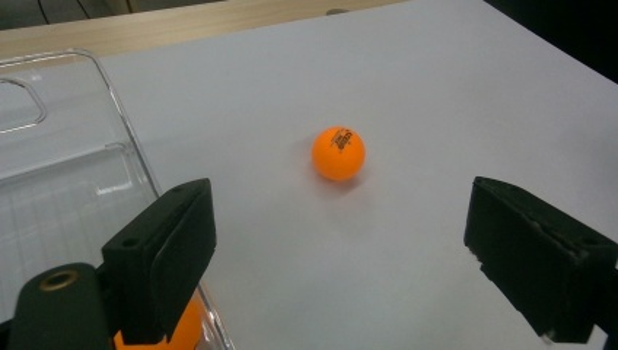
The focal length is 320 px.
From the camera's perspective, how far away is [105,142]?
23.2 centimetres

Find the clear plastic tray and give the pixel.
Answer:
[64, 166]

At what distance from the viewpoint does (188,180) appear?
22.6cm

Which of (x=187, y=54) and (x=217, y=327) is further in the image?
(x=187, y=54)

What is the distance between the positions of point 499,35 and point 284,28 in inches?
12.39

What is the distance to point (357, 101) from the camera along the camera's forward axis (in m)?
0.310

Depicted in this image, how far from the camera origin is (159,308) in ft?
0.217

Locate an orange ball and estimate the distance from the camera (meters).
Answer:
(338, 153), 0.219 meters

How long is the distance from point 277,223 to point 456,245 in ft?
0.439

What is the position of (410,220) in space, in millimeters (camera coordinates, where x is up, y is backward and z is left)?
(-35, -239, -77)

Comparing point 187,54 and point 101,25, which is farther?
point 101,25

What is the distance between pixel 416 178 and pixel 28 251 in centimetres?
26.8

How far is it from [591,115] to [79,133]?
1.710 feet

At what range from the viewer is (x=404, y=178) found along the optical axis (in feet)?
0.862

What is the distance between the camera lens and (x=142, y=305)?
0.064m

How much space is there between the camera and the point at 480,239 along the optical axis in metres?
0.082

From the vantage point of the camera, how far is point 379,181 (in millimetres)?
257

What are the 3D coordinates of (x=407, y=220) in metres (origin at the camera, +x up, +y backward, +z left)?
(-0.035, -0.239, -0.074)

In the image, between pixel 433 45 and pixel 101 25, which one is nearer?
pixel 101 25
